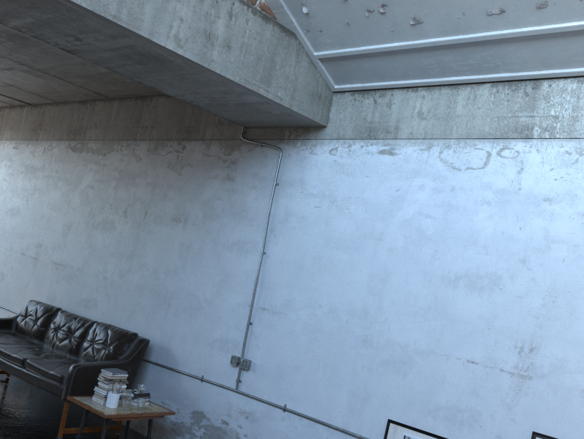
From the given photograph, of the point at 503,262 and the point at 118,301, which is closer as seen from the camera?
the point at 503,262

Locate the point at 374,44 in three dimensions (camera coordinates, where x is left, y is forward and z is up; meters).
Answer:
(-0.70, 5.46, 1.48)

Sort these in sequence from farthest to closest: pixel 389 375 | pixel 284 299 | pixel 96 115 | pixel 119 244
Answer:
1. pixel 96 115
2. pixel 119 244
3. pixel 284 299
4. pixel 389 375

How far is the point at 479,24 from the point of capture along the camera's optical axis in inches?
189

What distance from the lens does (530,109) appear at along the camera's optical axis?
495 centimetres

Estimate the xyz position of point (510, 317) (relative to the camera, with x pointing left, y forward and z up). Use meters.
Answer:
(-1.59, 4.76, -0.72)

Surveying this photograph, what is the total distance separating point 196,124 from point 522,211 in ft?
13.1

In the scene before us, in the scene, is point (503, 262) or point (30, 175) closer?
point (503, 262)

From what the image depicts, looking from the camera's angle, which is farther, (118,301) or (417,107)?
(118,301)

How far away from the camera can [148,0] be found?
457 cm

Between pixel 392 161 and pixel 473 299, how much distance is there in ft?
4.63

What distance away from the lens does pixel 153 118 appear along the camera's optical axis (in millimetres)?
8050

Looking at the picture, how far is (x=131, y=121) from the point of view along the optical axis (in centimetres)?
836

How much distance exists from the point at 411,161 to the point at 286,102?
4.02ft

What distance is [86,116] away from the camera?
9.09 metres

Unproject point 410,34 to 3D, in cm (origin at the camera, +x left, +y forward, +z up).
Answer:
(-95, 519, 149)

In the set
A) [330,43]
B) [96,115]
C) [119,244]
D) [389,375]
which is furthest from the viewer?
[96,115]

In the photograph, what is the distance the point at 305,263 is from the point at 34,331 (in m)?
4.00

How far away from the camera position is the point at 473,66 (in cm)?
517

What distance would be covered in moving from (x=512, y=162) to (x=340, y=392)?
7.77ft

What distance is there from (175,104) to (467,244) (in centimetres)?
423

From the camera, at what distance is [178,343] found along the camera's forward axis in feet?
22.9

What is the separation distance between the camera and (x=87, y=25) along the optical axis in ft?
15.0
